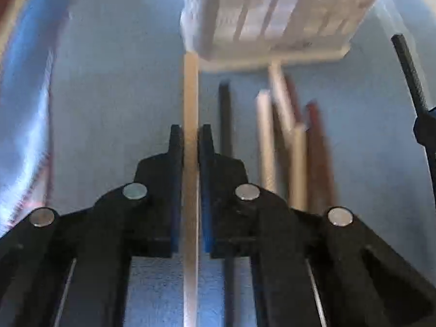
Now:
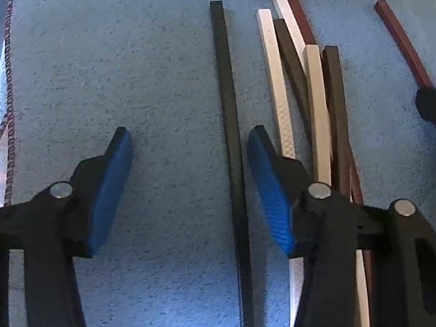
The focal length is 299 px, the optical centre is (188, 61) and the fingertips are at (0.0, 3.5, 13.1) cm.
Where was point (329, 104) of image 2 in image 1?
[307, 173]
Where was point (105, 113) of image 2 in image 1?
[128, 163]
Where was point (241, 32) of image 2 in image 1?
[242, 112]
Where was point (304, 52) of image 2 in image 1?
[292, 132]
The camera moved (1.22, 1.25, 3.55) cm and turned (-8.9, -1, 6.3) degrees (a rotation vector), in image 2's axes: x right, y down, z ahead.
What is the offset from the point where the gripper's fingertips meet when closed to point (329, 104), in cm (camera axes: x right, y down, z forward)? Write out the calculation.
In image 1: (307, 173)
Lens distortion: too large to triangulate
Depth: about 12.4 cm
Right of the camera: about 6.4 cm
Down from the camera: about 1.9 cm
From the fingertips = (right, down, depth) - fingertips = (6.4, 1.9, 12.4) - (0.0, 3.5, 13.1) = (6.4, -1.6, -0.7) cm
Between the fingers? no
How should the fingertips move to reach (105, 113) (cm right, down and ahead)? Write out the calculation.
In image 1: (128, 163)
Lens distortion: small
Corrected for the turn = (128, 163) rotated by (8.9, 1, -6.3) degrees = (144, 119)
Parallax in x = 144 - 105 = 39 px
Pixels from centre = 144 - 188 = -44 px
Depth = (focal length * move right - pixels from centre * move ahead) / parallax = (299 * 1.22 - (-44) * 3.55) / 39 = (364.78 - (-156.2)) / 39 = 520.98 / 39 = 13.4 cm
Right of the camera: about -3.9 cm
Down from the camera: about 2.4 cm
From the fingertips = (right, down, depth) - fingertips = (-3.9, 2.4, 13.4) - (0.0, 3.5, 13.1) = (-3.9, -1.1, 0.3) cm
Between the fingers? maybe
